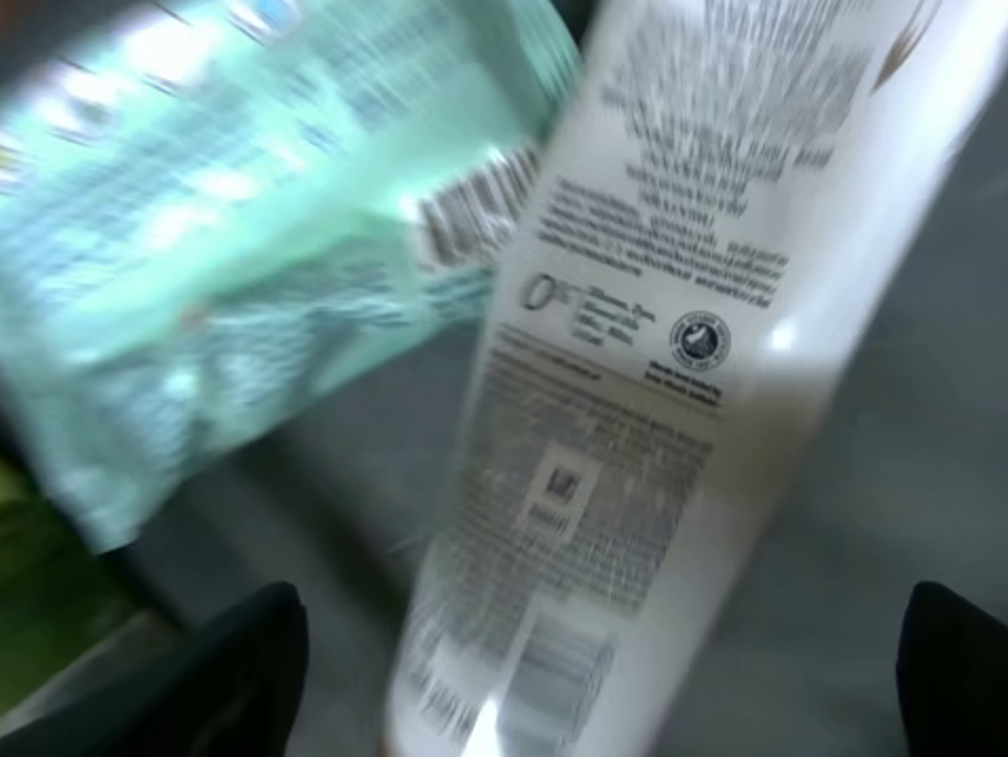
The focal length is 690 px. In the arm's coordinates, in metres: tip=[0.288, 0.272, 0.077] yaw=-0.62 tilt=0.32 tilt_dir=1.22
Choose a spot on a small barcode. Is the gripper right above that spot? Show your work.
Small barcode: at (567, 654)
Going straight down, the gripper lands at: (589, 590)
Gap right in the picture ≈ -0.003 m
Gap up in the picture ≈ -0.011 m
Picture right, in the arm's axes = (cos(yaw), sin(yaw)) = (cos(-0.62), sin(-0.62)) = (0.814, -0.581)
Picture up, in the arm's axes = (-sin(yaw), cos(yaw)) = (0.581, 0.814)
Move = gap right * picture right + gap up * picture up = -0.003 * (0.814, -0.581) + (-0.011) * (0.581, 0.814) = (-0.009, -0.007) m
New position = tip + move = (0.288, 0.272) + (-0.009, -0.007) = (0.279, 0.265) m
Distance to move = sqrt((-0.009)^2 + (-0.007)^2) = 0.011 m
Lined up (within 0.02 m)? 0.011 < 0.02, so yes
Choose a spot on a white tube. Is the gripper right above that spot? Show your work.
White tube: at (772, 113)
Going straight down, the gripper lands at: (589, 590)
Gap right in the picture ≈ 0.025 m
Gap up in the picture ≈ 0.070 m
Picture right, in the arm's axes = (cos(yaw), sin(yaw)) = (cos(-0.62), sin(-0.62)) = (0.814, -0.581)
Picture up, in the arm's axes = (-sin(yaw), cos(yaw)) = (0.581, 0.814)
Move = gap right * picture right + gap up * picture up = 0.025 * (0.814, -0.581) + 0.070 * (0.581, 0.814) = (0.061, 0.042) m
New position = tip + move = (0.288, 0.272) + (0.061, 0.042) = (0.349, 0.314) m
Distance to move = sqrt(0.061^2 + 0.042^2) = 0.074 m
Lined up (within 0.02 m)? 0.074 >= 0.02, so no
